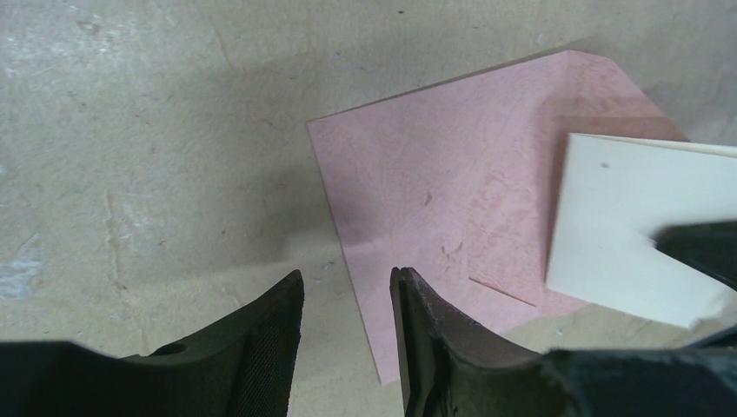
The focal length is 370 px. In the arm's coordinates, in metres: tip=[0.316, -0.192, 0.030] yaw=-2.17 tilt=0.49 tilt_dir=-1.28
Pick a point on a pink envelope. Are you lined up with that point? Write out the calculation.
Pink envelope: pixel (441, 158)
Spot straight below the gripper: (341, 247)
Offset right in the picture ≈ 0.045 m
Offset up in the picture ≈ 0.037 m
Picture right, in the arm's axes = (cos(yaw), sin(yaw)) = (cos(-2.17), sin(-2.17)) = (-0.564, -0.826)
Picture up, in the arm's axes = (-sin(yaw), cos(yaw)) = (0.826, -0.564)
Move = offset right · picture right + offset up · picture up = 0.045 · (-0.564, -0.826) + 0.037 · (0.826, -0.564) = (0.005, -0.058) m
New position = tip + move = (0.316, -0.192) + (0.005, -0.058) = (0.321, -0.250) m
Distance to move = √(0.005² + (-0.058)²) = 0.058 m
Lined up (within 0.02 m)? 0.058 ≥ 0.02, so no
